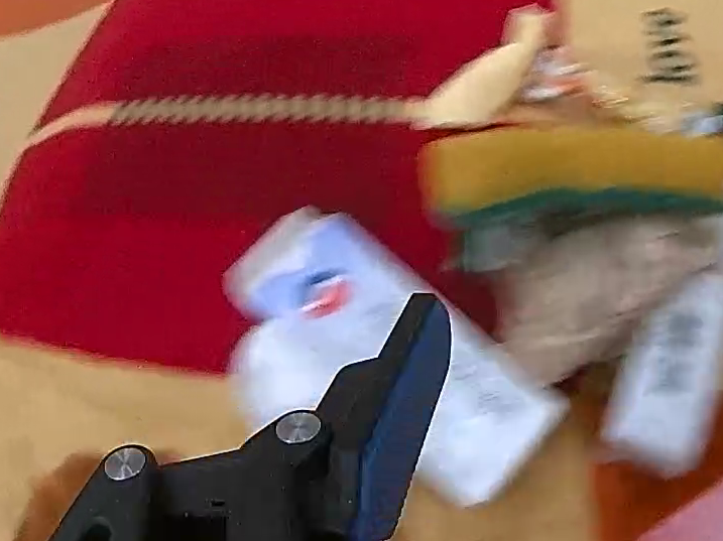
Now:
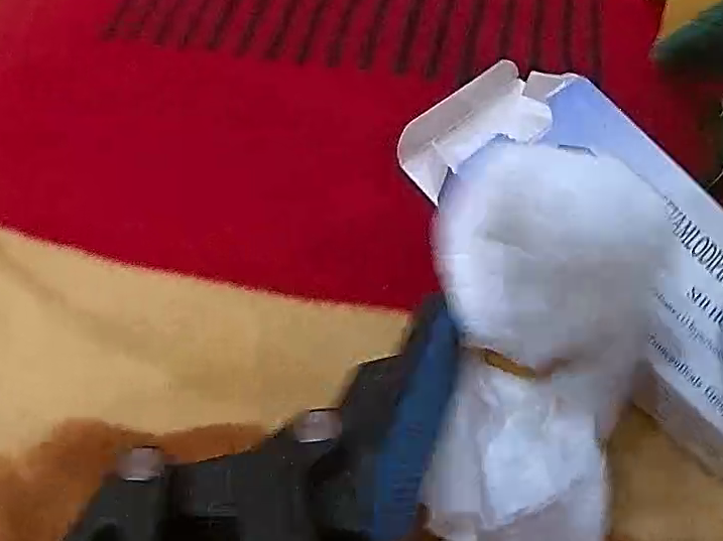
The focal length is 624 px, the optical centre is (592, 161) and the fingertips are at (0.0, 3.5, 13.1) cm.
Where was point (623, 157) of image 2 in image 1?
[369, 274]
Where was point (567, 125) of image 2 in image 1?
[326, 255]
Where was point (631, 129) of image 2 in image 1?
[381, 251]
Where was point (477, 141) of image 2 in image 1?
[273, 274]
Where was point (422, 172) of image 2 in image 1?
[259, 294]
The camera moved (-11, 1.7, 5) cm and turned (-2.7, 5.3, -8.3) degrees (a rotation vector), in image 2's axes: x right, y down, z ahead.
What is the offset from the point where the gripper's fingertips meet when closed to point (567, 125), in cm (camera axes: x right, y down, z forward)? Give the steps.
In image 1: (326, 255)
Lens distortion: too large to triangulate
Depth by eye ≈ 15.0 cm
Right of the camera = (x - centre x) * depth / focal length = (567 - 592) * 15.0 / 624 = -0.6 cm
Down from the camera = (y - centre y) * depth / focal length = (125 - 161) * 15.0 / 624 = -0.9 cm
Offset = (right, down, depth) - fingertips = (-0.6, -0.9, 15.0) - (0.0, 3.5, 13.1) = (-0.6, -4.4, 1.9) cm
Between the fingers? no
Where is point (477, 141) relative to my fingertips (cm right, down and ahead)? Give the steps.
In image 1: (273, 274)
Lens distortion: too large to triangulate
Depth by eye ≈ 14.5 cm
Right of the camera = (x - centre x) * depth / focal length = (477 - 592) * 14.5 / 624 = -2.7 cm
Down from the camera = (y - centre y) * depth / focal length = (141 - 161) * 14.5 / 624 = -0.5 cm
Offset = (right, down, depth) - fingertips = (-2.7, -0.5, 14.5) - (0.0, 3.5, 13.1) = (-2.7, -4.0, 1.4) cm
Between the fingers? no
